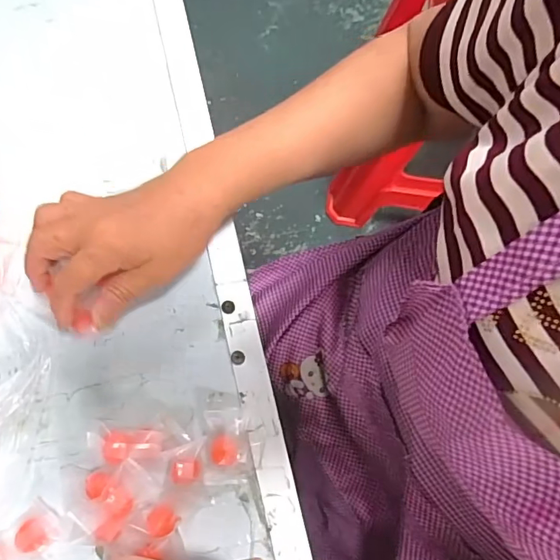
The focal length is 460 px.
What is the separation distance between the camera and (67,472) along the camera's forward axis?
289 mm

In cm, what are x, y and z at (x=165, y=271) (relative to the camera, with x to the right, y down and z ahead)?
(-7.7, -0.5, 29.9)

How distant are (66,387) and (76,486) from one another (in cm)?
7.0

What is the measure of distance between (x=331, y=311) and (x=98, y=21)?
326 mm

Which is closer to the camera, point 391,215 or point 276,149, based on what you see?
point 276,149

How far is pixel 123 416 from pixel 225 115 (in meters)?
0.97

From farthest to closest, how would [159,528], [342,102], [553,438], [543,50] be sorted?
[342,102], [159,528], [543,50], [553,438]

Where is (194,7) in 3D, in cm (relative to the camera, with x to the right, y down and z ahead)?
(-22.4, -66.5, 120.9)

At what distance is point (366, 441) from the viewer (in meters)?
0.38

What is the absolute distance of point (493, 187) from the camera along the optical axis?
9.34 inches

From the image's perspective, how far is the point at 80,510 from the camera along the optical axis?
0.877 ft

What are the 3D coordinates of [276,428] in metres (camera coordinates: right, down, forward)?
(-0.004, 0.107, 0.322)

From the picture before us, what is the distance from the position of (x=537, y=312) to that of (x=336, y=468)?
256 millimetres

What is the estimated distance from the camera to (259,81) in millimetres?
1202

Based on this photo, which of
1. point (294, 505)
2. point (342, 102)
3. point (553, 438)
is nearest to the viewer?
point (553, 438)

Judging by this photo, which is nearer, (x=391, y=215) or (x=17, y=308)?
(x=17, y=308)

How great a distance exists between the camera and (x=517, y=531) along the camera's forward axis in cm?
23.5

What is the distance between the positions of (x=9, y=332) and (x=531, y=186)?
0.33 metres

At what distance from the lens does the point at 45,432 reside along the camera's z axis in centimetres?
30.0

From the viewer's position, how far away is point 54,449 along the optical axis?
0.30 meters

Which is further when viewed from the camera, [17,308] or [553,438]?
[17,308]

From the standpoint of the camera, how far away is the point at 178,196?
0.30m

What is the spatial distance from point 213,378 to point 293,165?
6.40 inches
